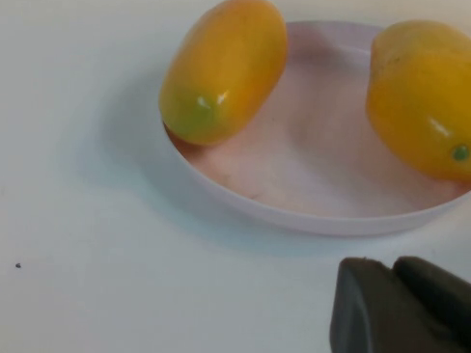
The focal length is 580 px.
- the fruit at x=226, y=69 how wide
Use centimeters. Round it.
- ~5 cm
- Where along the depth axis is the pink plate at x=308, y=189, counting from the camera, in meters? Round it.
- ~0.30 m
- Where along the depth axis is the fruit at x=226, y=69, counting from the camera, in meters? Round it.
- ~0.29 m
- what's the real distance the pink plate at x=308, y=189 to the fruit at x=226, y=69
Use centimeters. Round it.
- ~7 cm
